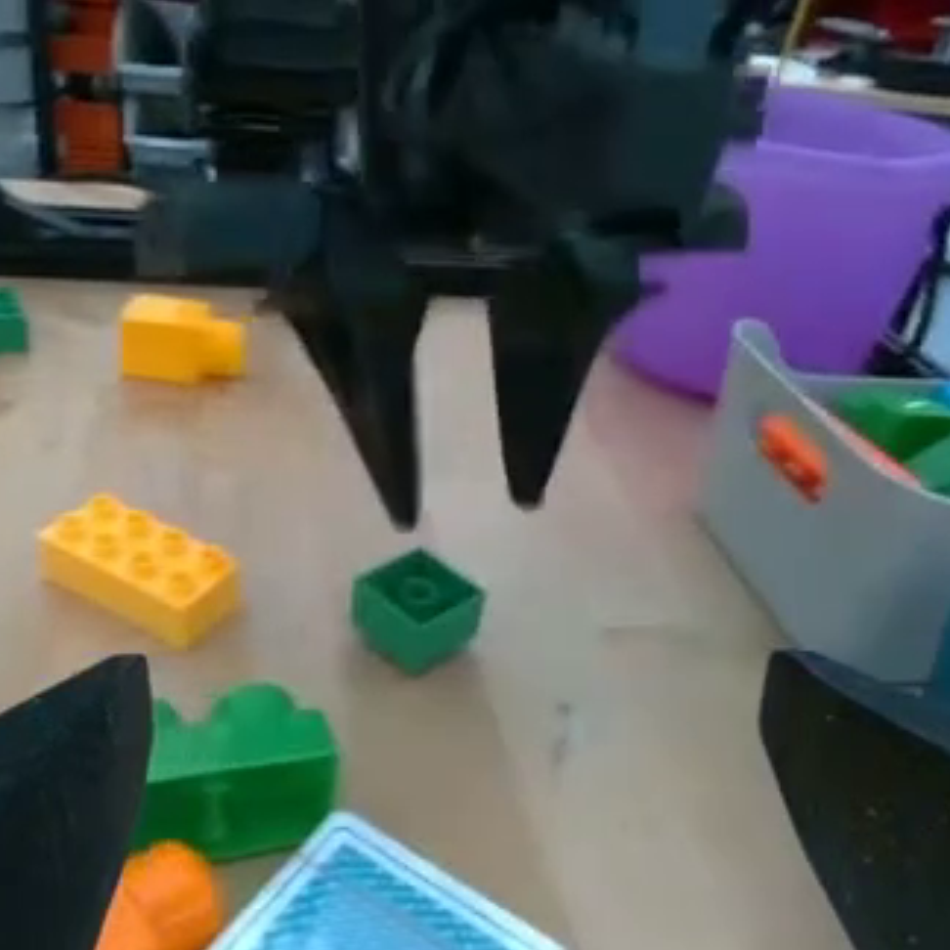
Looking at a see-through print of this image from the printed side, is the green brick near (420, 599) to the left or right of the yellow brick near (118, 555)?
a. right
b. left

a. right

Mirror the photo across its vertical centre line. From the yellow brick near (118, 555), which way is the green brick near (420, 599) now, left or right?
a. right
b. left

b. left

